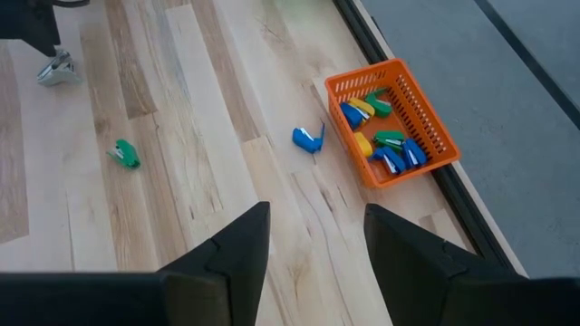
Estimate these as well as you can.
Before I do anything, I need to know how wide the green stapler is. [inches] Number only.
1.0
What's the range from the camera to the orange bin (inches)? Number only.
14.9
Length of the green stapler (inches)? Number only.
1.5
